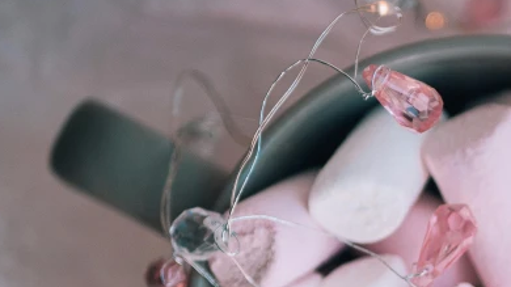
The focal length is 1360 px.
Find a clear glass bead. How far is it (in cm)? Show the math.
Location: (201, 235)
Endpoints: (169, 229), (236, 240)
Size in pixels = sqrt((236 - 169)**2 + (240 - 229)**2) = 68 px
Real size ~ 1.0 cm
Depth = focal length * real size / size in pixels = 1360 * 1.0 / 68 = 20.0 cm
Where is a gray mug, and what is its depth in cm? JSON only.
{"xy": [303, 146], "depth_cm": 21.9}
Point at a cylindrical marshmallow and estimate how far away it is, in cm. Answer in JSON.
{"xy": [501, 202], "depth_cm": 21.1}
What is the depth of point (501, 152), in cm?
20.9
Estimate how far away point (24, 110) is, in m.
0.27
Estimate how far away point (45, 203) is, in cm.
26.5
